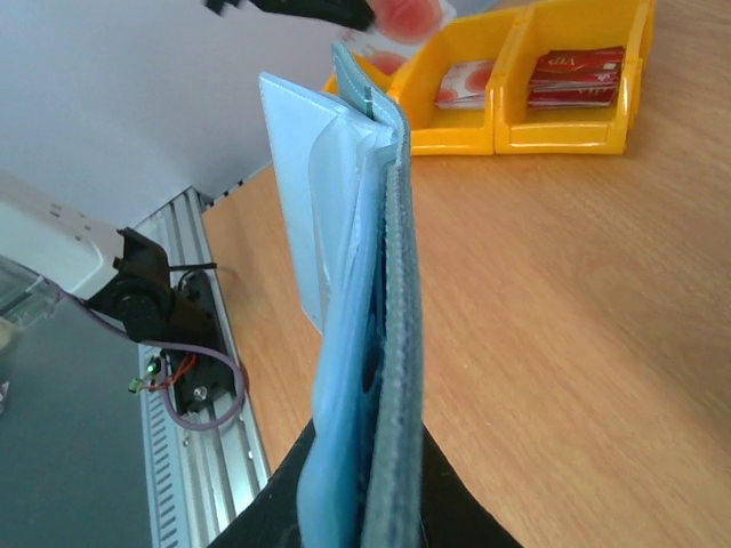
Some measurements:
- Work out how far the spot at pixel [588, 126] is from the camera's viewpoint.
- 16.7 inches or so.
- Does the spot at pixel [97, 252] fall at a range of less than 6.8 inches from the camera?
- no
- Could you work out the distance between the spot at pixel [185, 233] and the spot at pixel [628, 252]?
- ~23.2 inches
